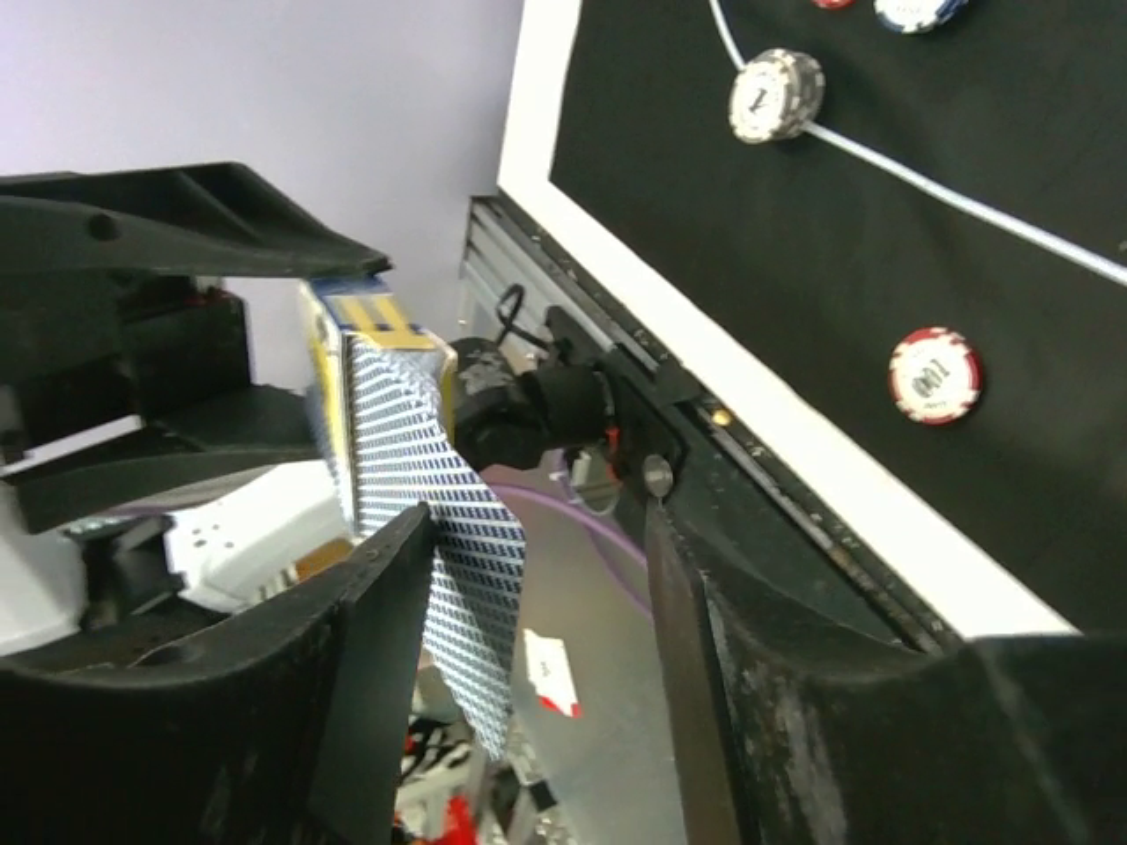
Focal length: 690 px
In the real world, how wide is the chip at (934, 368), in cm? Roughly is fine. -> ~4 centimeters
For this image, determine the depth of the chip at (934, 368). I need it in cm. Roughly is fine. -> ~30 centimeters
